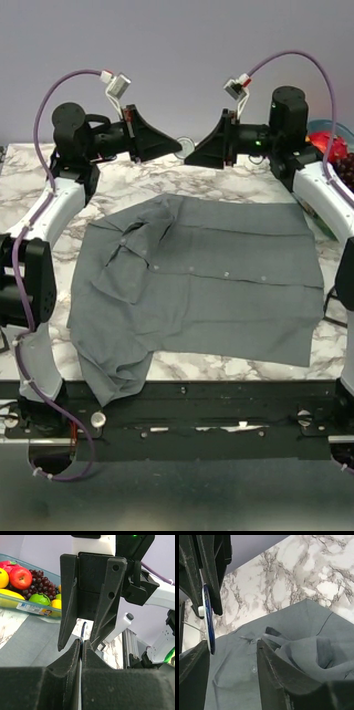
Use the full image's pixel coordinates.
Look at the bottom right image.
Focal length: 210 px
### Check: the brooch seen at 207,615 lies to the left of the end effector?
yes

